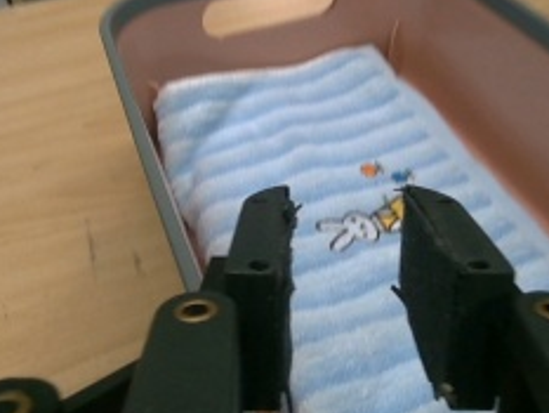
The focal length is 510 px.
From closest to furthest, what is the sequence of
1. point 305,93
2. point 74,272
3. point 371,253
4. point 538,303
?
point 538,303 → point 371,253 → point 74,272 → point 305,93

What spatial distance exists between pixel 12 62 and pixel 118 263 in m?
0.21

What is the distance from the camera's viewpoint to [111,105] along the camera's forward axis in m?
0.34

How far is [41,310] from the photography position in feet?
0.80

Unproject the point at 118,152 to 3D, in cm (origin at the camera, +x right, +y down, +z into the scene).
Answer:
(-9.3, -3.3, 31.1)

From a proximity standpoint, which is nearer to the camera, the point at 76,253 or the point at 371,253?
the point at 371,253

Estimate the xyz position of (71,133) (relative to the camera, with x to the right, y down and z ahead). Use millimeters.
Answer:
(-126, -46, 323)

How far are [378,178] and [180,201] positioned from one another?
0.10 m

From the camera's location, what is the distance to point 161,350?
63 mm

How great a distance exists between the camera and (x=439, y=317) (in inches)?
3.18

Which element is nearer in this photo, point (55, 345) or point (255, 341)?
point (255, 341)

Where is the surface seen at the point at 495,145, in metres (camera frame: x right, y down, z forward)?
(0.123, -0.034, 0.278)

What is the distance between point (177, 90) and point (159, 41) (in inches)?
1.10

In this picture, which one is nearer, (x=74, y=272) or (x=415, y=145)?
(x=74, y=272)

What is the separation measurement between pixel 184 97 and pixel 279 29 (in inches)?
2.87

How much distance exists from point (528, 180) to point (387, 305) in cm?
11.5

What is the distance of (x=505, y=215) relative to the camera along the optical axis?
0.821ft

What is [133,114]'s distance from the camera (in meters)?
0.20

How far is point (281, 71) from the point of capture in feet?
1.03

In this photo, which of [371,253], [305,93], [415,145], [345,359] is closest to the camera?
[345,359]

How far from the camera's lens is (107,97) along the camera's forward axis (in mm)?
346

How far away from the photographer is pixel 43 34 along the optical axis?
403mm

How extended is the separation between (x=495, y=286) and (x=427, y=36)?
0.872 ft
